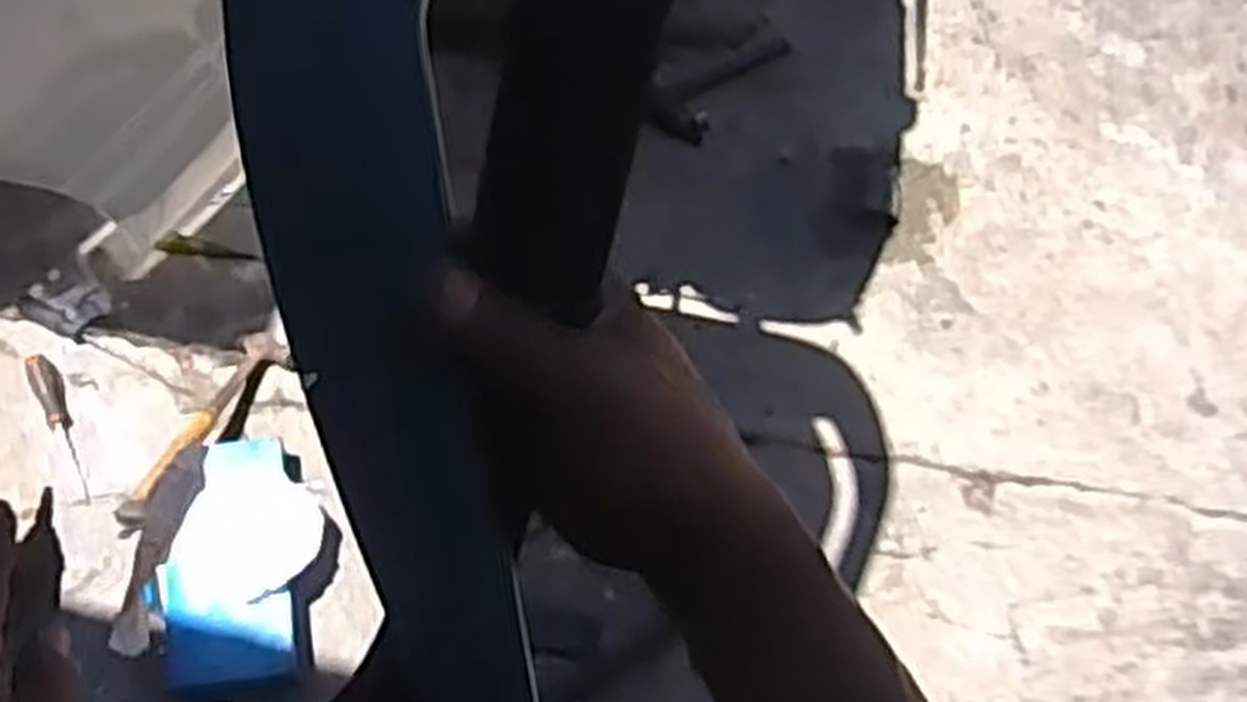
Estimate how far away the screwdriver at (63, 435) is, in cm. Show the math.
Opposite edges: (25, 357), (90, 502)
Real size parallel to the image plane ~ 21.5 cm
Apparent size = sqrt((90 - 25)**2 + (502 - 357)**2) = 159 px
Focal length ~ 1200 px
Distance from the camera = focal length * real size / apparent size = 1200 * 21.5 / 159 = 162.3 cm
